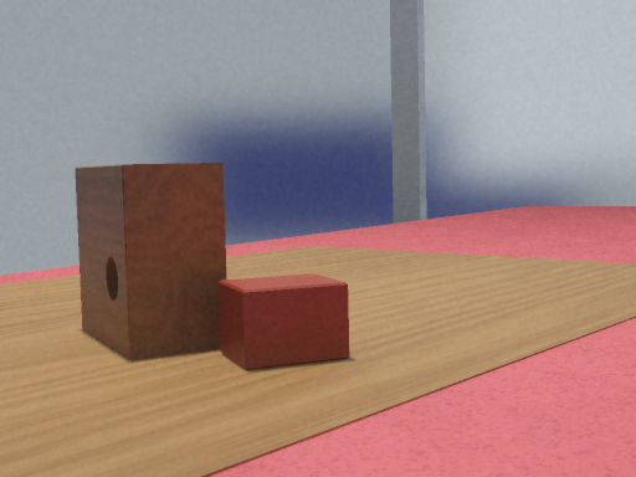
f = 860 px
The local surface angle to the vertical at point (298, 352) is 0 degrees.
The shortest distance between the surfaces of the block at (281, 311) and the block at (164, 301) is 1.0 centimetres.
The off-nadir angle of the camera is 85 degrees.
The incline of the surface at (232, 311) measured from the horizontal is 90 degrees.
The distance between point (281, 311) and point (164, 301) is 5.6 centimetres.
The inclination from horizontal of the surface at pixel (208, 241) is 90 degrees.
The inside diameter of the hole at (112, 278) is 1.9 centimetres.
